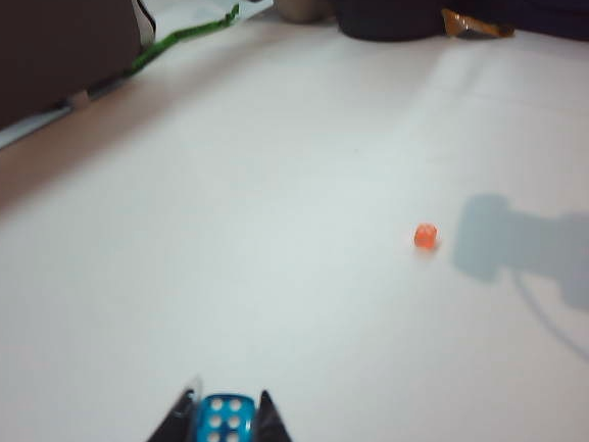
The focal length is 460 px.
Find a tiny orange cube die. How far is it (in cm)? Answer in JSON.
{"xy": [427, 232], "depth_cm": 30.2}
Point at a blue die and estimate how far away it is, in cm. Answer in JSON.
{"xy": [223, 432], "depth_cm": 9.5}
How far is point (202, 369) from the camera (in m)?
0.254
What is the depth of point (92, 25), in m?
0.483
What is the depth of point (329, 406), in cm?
23.1
